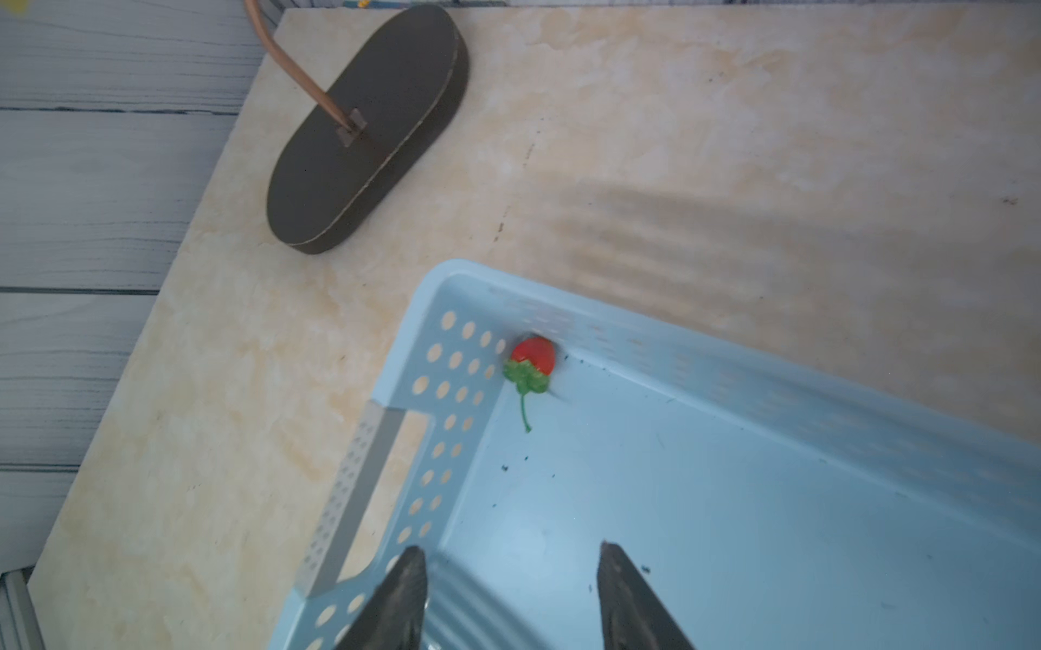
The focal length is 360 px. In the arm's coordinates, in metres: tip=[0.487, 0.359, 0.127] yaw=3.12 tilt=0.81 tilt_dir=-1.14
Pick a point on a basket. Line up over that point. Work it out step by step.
Basket: at (445, 388)
Where the gripper would land: (599, 495)
Gap right in the picture ~ -0.056 m
Gap up in the picture ~ 0.046 m
Picture right, in the arm's axes = (cos(yaw), sin(yaw)) = (cos(3.12), sin(3.12)) = (-1.000, 0.022)
Picture up, in the arm's axes = (-sin(yaw), cos(yaw)) = (-0.022, -1.000)
Move = gap right * picture right + gap up * picture up = -0.056 * (-1.000, 0.022) + 0.046 * (-0.022, -1.000) = (0.055, -0.047) m
New position = tip + move = (0.487, 0.359) + (0.055, -0.047) = (0.542, 0.312) m
Length of the move = sqrt(0.055**2 + (-0.047)**2) = 0.072 m
Lined up before moving (within 0.02 m)? 0.072 >= 0.02, so no
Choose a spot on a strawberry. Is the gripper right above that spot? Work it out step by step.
Strawberry: at (532, 358)
Where the gripper would land: (599, 495)
Gap right in the picture ~ -0.029 m
Gap up in the picture ~ 0.064 m
Picture right, in the arm's axes = (cos(yaw), sin(yaw)) = (cos(3.12), sin(3.12)) = (-1.000, 0.022)
Picture up, in the arm's axes = (-sin(yaw), cos(yaw)) = (-0.022, -1.000)
Move = gap right * picture right + gap up * picture up = -0.029 * (-1.000, 0.022) + 0.064 * (-0.022, -1.000) = (0.028, -0.065) m
New position = tip + move = (0.487, 0.359) + (0.028, -0.065) = (0.515, 0.294) m
Length of the move = sqrt(0.028**2 + (-0.065)**2) = 0.071 m
Lined up (within 0.02 m)? 0.071 >= 0.02, so no
